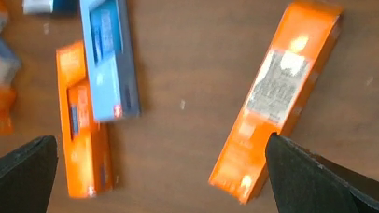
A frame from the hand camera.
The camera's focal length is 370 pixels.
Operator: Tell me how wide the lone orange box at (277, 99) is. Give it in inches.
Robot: 1.8
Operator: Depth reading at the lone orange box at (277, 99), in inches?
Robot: 11.3
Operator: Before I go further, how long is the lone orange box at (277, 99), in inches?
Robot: 6.6
